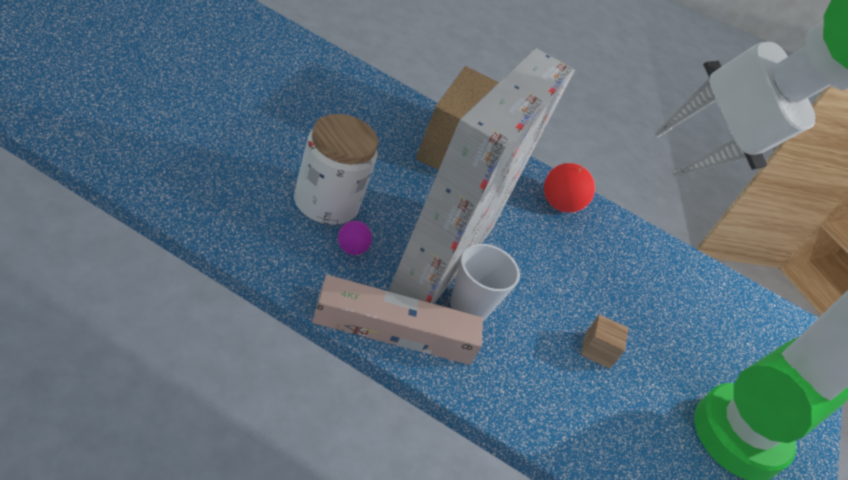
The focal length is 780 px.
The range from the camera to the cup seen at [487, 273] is 98 cm.
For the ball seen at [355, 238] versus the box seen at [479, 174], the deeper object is the ball.
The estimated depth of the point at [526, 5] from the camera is 330 cm.
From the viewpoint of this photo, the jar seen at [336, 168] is 93 cm away.
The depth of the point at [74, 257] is 176 cm.
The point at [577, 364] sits 97 cm from the camera.
